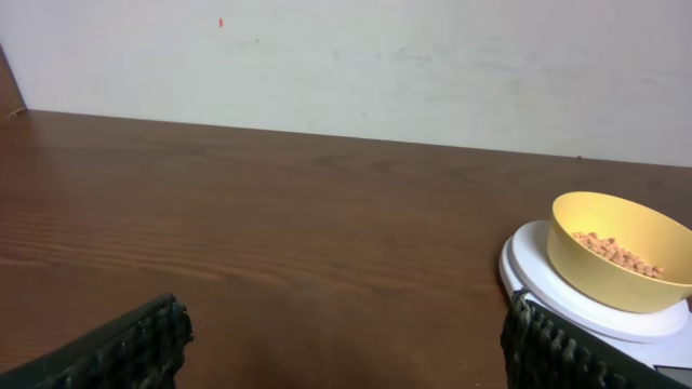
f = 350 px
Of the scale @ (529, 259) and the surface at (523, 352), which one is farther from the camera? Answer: the scale @ (529, 259)
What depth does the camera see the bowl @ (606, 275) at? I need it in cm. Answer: 25.8 cm
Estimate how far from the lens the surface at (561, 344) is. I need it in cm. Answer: 7.6 cm
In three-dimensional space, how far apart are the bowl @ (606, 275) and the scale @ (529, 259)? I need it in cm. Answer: 6.3 cm
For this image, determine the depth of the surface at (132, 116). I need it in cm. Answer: 59.9 cm
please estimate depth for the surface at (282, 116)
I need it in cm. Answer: 59.5 cm
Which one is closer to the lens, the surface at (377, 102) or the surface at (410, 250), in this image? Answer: the surface at (410, 250)
